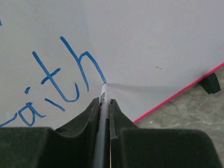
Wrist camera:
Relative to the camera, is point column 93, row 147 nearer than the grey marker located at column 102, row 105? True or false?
true
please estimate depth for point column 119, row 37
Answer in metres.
approximately 0.169 m
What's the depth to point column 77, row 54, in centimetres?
approximately 16.7 cm
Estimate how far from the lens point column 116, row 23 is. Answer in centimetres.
approximately 15.9 cm
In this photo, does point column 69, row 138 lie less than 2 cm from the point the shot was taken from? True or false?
false
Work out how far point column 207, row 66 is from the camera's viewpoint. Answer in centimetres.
approximately 22.7 cm
